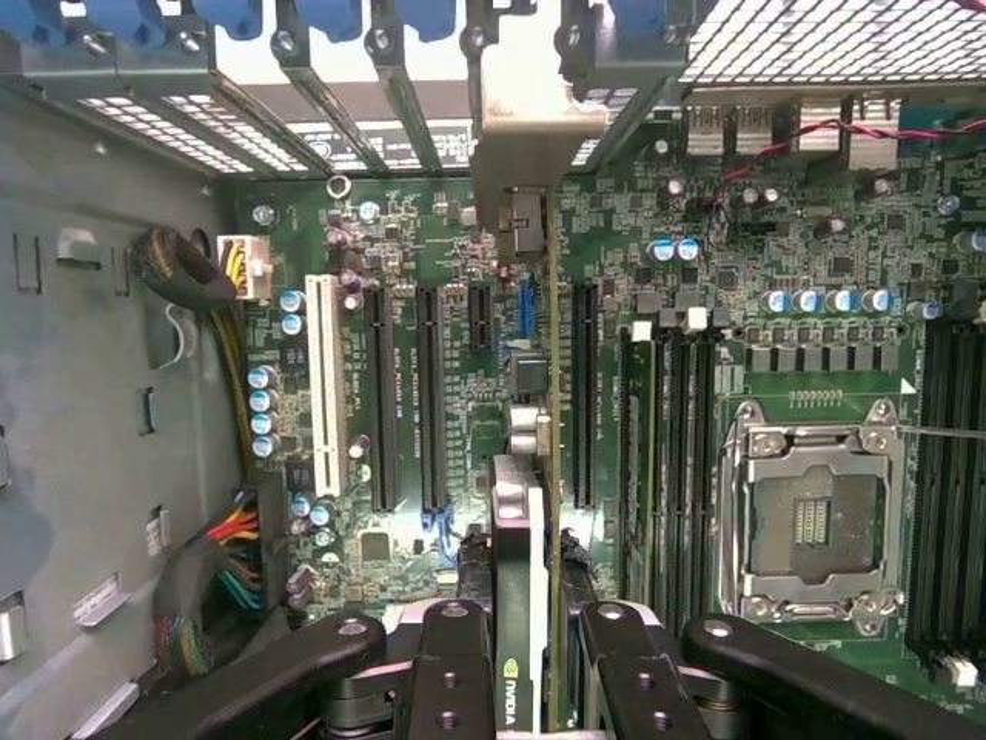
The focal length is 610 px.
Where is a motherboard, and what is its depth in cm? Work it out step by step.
Pixel: (761, 350)
Edge pixels: (254, 433), (931, 433)
Size in pixels = 931 - 254 = 677 px
True size ≈ 26.4 cm
Distance from the camera = focal length · true size / size in pixels = 610 · 26.4 / 677 = 23.8 cm
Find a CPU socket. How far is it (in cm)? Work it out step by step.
Pixel: (809, 492)
Edge pixels: (811, 424), (811, 618)
Size in pixels = 618 - 424 = 194 px
True size ≈ 8.3 cm
Distance from the camera = focal length · true size / size in pixels = 610 · 8.3 / 194 = 26.1 cm
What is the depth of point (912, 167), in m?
0.237
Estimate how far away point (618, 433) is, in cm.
24.6
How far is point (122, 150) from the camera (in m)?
0.176
